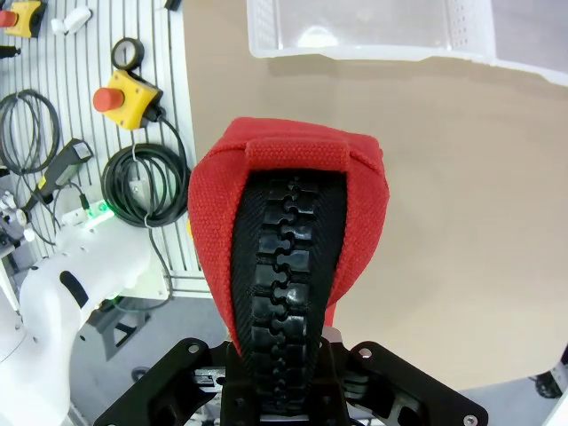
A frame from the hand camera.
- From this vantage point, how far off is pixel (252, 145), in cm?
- 8.2 cm
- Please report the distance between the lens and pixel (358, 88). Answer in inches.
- 12.3 in
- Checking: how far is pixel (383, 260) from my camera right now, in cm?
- 37.7 cm
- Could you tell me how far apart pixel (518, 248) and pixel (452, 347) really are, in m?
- 0.177 m
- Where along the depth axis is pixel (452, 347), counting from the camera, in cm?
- 41.0 cm
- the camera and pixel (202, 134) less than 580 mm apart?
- Yes
